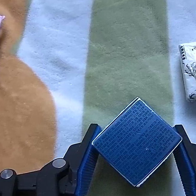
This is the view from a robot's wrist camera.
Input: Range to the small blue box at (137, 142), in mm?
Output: About 94 mm.
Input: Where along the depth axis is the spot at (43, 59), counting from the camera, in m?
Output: Depth: 0.145 m.
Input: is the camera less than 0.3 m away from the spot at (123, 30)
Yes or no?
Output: yes
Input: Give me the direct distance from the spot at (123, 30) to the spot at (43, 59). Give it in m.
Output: ~0.068 m
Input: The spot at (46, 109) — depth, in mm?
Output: The camera is 138 mm from the spot at (46, 109).
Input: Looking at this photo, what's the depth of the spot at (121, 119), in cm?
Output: Roughly 10.0 cm.
